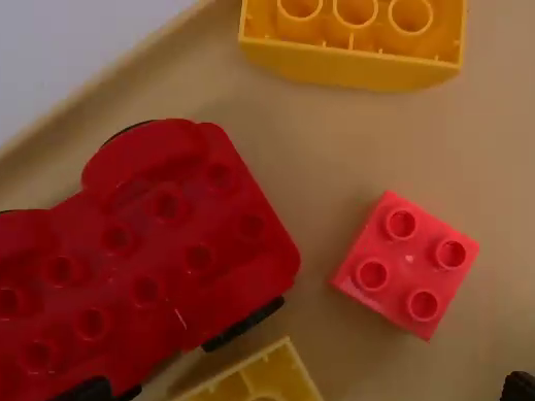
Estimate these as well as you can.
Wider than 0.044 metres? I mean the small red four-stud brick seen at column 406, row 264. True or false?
False.
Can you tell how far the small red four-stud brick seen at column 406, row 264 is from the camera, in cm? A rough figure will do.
Approx. 12 centimetres.
